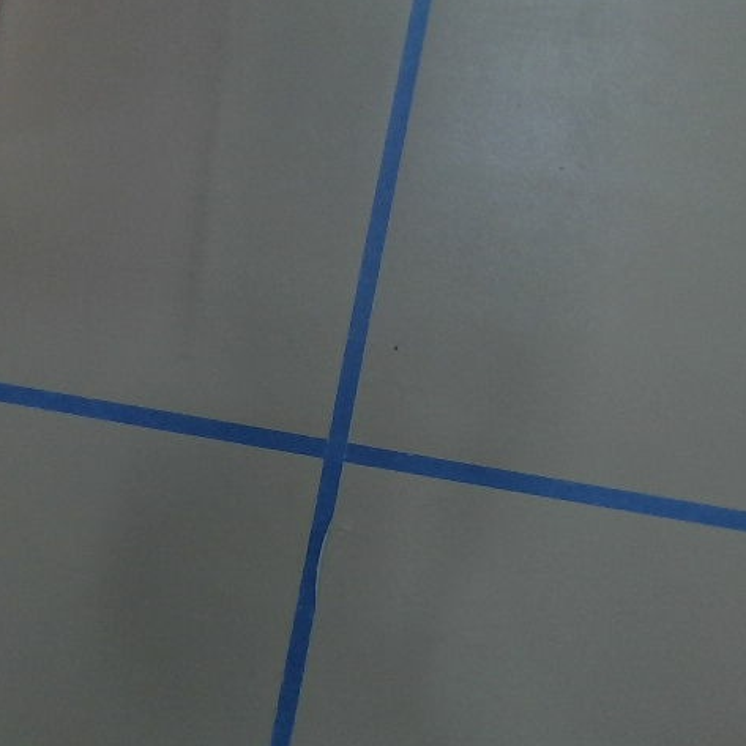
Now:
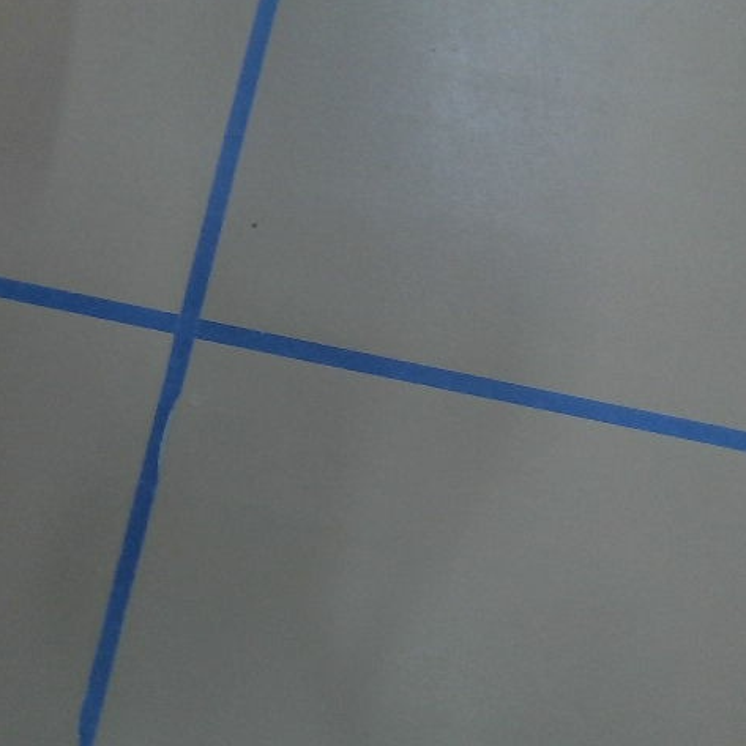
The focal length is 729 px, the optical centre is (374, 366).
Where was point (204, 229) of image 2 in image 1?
[347, 355]
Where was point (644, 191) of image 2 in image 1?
out of view
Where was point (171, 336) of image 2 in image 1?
[321, 461]
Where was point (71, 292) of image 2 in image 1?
[223, 422]
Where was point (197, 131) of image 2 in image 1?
[336, 259]
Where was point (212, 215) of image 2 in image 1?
[354, 340]
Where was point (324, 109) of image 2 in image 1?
[456, 231]
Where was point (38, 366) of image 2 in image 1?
[194, 497]
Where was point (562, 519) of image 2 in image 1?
[721, 633]
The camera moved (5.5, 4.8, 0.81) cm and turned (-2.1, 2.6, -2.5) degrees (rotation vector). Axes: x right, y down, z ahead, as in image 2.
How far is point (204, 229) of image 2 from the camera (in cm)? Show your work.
In image 1: (347, 355)
Lens distortion: small
Without the rotation = (347, 355) rotated by (2.1, -2.6, 2.5) degrees = (315, 326)
Parallax in x = 315 - 204 = 111 px
Pixels from centre = 315 - 374 = -59 px
Depth = (focal length * move right - pixels from centre * move ahead) / parallax = (729 * 5.5 - (-59) * 0.81) / 111 = (4009.5 - (-47.79)) / 111 = 4057.29 / 111 = 36.6 cm
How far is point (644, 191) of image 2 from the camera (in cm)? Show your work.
In image 1: out of view, so can't triangulate
Estimated depth ~ 37.4 cm
